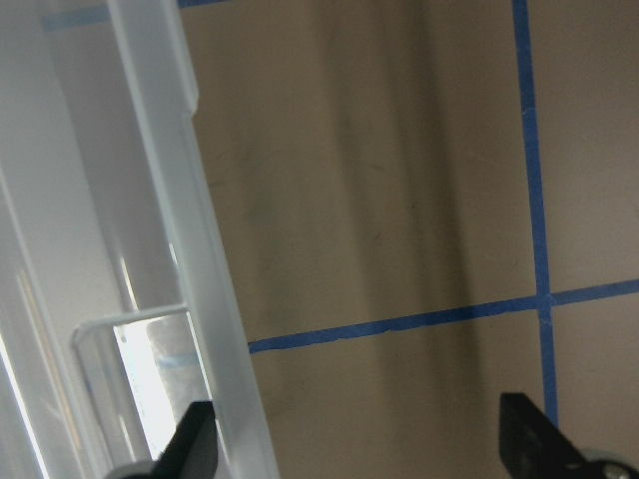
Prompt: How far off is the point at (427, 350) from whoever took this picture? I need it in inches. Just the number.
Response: 13.4

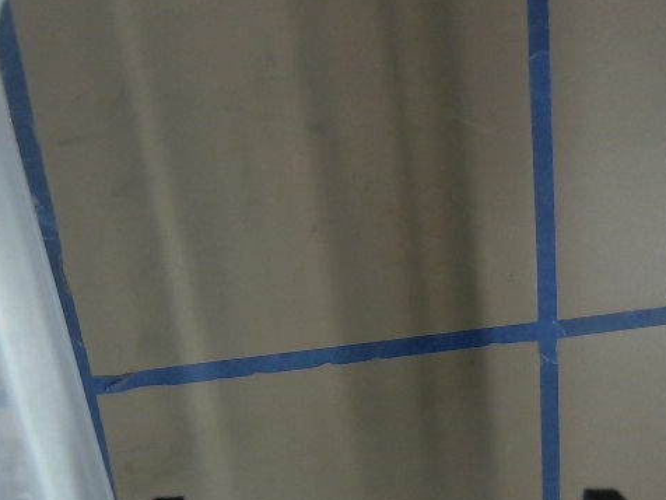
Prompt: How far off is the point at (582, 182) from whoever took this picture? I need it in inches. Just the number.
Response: 12.5

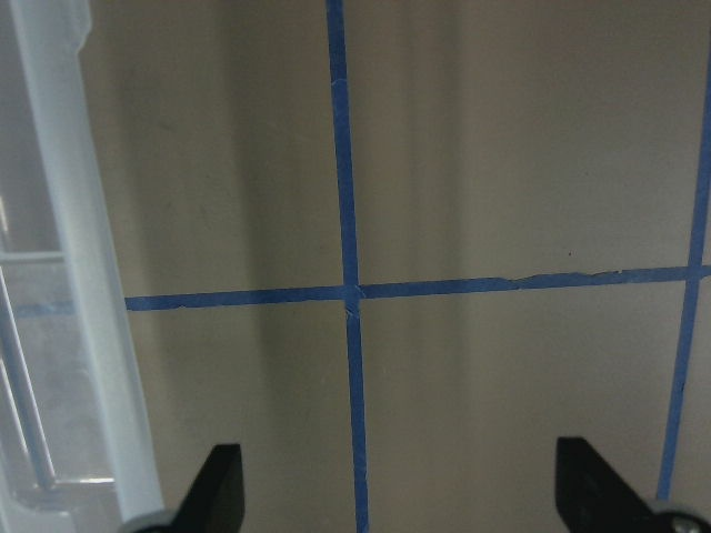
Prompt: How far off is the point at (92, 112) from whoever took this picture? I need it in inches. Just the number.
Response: 12.3

